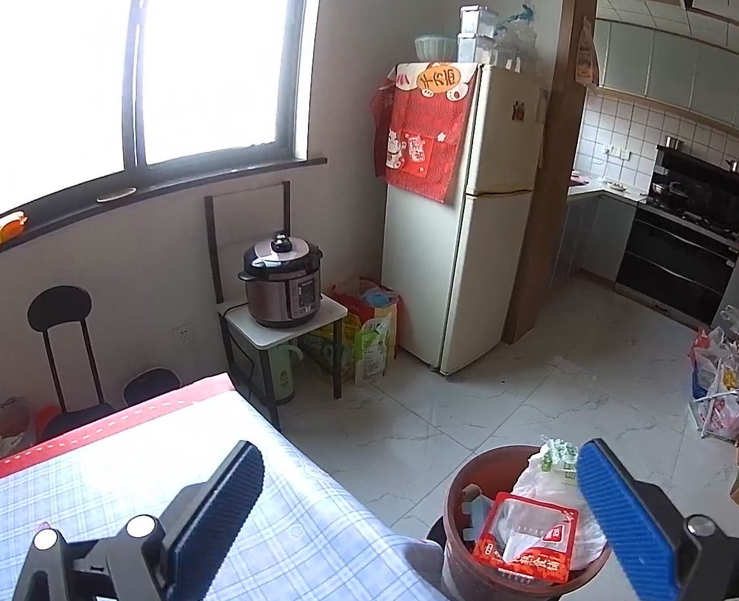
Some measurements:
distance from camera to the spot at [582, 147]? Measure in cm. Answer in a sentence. The distance between the lens and the spot at [582, 147] is 312.0 cm.
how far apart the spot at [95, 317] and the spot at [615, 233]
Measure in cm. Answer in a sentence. The distance of the spot at [95, 317] from the spot at [615, 233] is about 333.7 cm.
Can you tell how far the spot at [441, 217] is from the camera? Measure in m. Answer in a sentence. The spot at [441, 217] has a depth from the camera of 1.527 m.
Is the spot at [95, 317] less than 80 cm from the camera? no
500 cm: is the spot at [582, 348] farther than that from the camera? no
